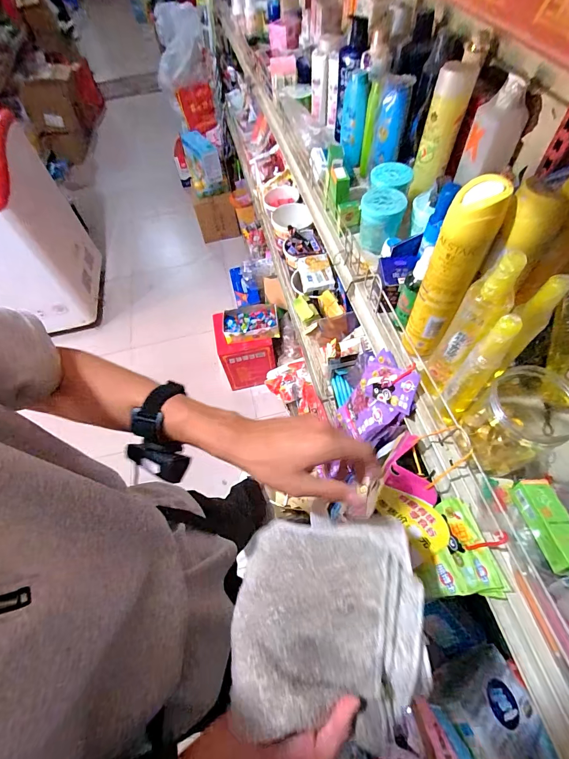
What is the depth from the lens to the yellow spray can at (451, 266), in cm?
41.9
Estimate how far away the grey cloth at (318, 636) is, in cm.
33.9
